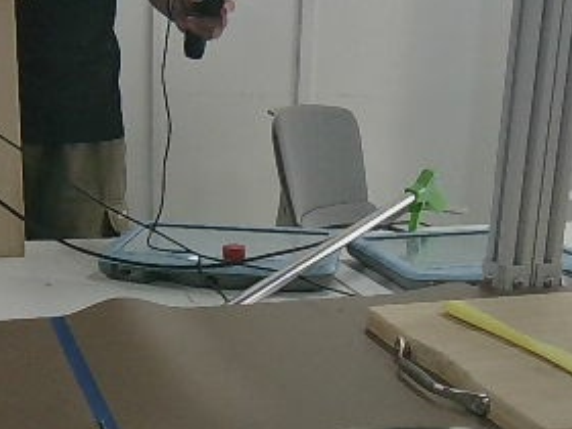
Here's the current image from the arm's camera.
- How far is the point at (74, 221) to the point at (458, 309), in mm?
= 1133
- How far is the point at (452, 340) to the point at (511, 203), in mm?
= 199
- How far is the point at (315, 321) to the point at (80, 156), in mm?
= 1054
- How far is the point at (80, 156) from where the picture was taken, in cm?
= 168.9
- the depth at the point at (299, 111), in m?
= 2.197
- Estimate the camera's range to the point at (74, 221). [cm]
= 170.0
